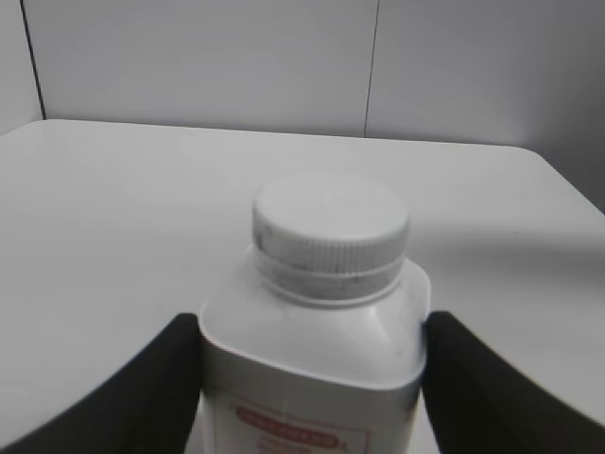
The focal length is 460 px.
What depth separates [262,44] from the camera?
52.1 cm

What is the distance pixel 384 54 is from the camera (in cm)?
51.9

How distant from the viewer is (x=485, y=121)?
0.55m

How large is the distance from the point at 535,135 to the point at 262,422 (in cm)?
54.9

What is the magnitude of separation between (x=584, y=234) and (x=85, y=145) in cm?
49.9

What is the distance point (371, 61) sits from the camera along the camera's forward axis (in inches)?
20.60

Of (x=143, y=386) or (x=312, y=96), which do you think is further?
(x=312, y=96)

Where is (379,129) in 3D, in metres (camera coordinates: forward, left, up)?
(0.559, -0.092, 0.099)

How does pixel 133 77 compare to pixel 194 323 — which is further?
pixel 133 77

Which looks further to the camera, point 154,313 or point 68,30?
point 68,30

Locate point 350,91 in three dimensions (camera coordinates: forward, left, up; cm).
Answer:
(53.9, -5.5, 13.9)

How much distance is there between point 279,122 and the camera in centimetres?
56.2

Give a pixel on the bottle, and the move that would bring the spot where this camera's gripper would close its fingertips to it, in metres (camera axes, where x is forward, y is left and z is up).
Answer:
(312, 379), offset (-0.028, 0.001, 0.002)

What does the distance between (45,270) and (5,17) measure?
0.34m

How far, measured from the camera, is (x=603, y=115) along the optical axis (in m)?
0.54

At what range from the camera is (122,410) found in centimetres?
7.8

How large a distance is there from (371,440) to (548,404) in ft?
0.12

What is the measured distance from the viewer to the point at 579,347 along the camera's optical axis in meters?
0.28
